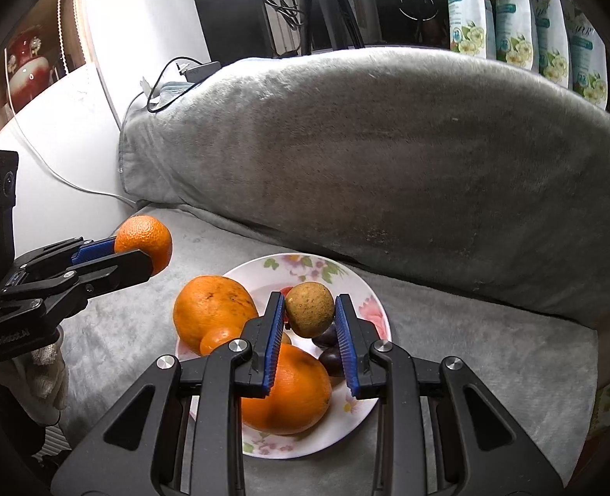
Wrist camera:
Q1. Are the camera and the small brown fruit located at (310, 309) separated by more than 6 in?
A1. no

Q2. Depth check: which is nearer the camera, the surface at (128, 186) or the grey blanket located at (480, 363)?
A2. the grey blanket located at (480, 363)

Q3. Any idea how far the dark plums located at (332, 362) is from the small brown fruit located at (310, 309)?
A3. around 6.6 cm

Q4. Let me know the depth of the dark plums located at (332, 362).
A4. around 15.4 cm

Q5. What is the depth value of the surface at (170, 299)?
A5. around 25.8 cm

